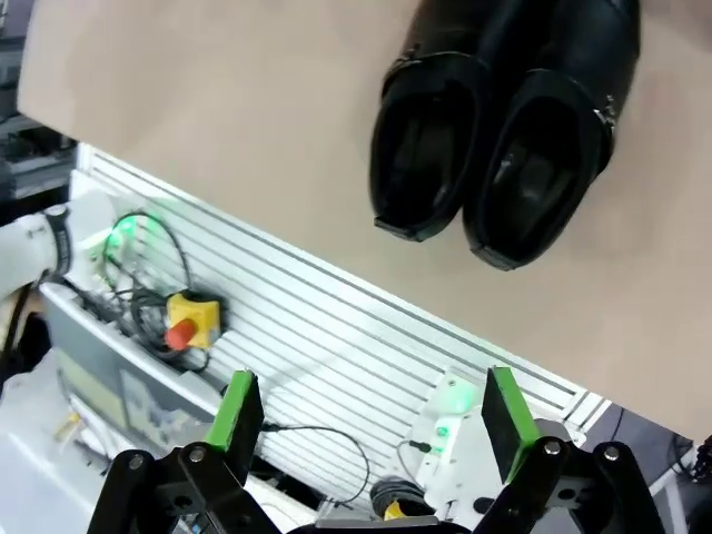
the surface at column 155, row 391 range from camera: 0.723 metres
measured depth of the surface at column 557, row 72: 0.183 metres
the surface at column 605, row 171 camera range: 0.268 metres
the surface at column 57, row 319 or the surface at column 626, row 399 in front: the surface at column 626, row 399
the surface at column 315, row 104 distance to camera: 0.339 metres
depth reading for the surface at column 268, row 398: 0.686 metres
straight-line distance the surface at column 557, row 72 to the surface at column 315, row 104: 0.219 metres
